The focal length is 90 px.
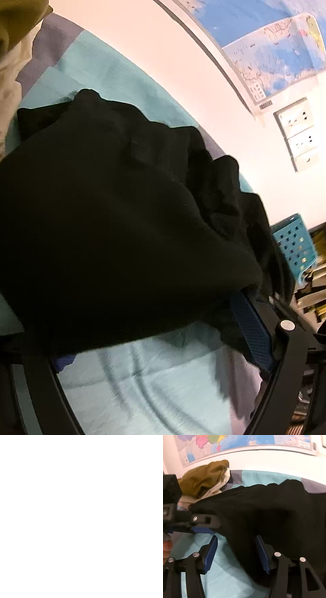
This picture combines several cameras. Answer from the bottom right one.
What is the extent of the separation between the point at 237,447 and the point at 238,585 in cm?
45.0

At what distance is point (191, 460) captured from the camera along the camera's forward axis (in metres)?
0.488

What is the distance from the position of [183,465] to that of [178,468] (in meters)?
0.166

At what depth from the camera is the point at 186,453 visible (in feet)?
1.493

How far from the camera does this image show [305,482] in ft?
0.836

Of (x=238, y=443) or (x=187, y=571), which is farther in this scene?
(x=238, y=443)

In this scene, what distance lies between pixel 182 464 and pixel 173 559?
89.7cm

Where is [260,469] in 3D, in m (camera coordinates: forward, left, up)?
(0.334, -0.069, 0.193)

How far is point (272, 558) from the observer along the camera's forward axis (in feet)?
0.246

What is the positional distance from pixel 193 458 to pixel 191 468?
0.388ft

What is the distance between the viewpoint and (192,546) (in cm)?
17.6

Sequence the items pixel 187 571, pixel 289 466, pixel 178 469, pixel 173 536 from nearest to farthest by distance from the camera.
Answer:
pixel 187 571 → pixel 173 536 → pixel 289 466 → pixel 178 469

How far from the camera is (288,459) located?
24.2cm

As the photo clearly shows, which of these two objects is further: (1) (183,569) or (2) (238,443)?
(2) (238,443)

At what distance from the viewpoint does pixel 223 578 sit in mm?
124

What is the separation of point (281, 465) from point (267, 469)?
0.211 feet

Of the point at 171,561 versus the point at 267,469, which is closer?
the point at 171,561

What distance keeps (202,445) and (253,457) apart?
0.327 meters

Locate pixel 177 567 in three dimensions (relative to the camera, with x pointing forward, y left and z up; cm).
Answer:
(5.5, 6.0, -4.8)

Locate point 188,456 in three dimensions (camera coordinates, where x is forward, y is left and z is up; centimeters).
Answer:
(46.5, 40.5, 46.4)

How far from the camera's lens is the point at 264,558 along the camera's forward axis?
0.263 feet

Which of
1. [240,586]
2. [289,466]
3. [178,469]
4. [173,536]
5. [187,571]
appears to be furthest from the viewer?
[178,469]

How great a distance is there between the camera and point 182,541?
18.8cm
